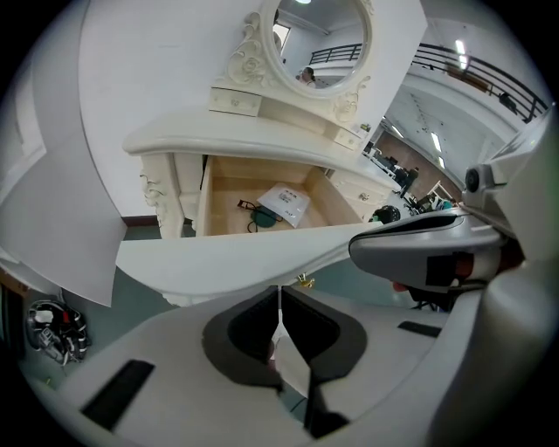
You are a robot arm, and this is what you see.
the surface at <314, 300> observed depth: 7.7 cm
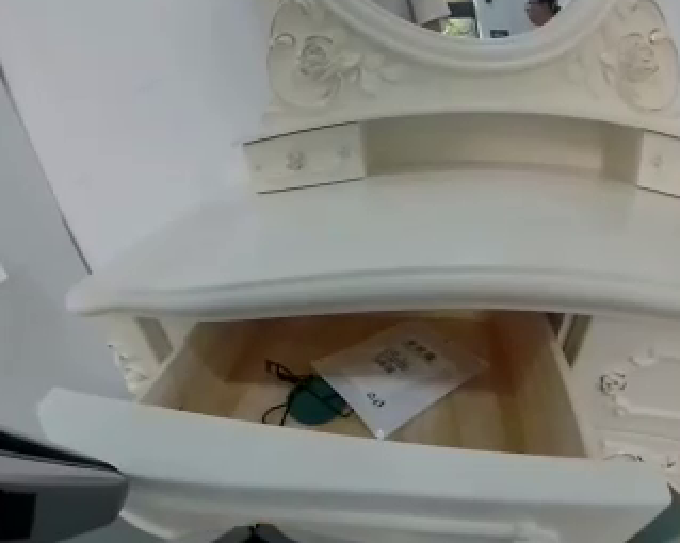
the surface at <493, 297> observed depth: 19.8 cm
